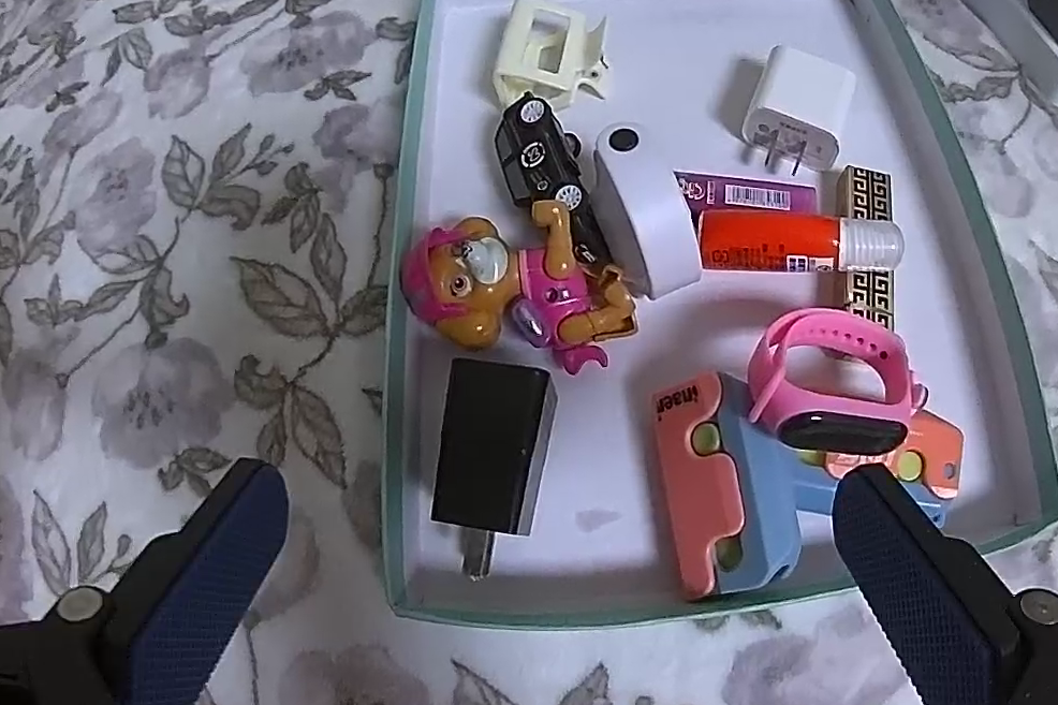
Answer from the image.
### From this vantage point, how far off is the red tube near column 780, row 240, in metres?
0.224 metres

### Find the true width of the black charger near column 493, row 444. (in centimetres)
3.1 centimetres

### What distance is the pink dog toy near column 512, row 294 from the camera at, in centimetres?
22.7 centimetres

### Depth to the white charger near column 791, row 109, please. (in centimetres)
25.2 centimetres

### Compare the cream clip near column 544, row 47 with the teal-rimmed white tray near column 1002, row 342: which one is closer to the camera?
the teal-rimmed white tray

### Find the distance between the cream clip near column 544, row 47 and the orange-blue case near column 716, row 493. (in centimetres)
19.5 centimetres

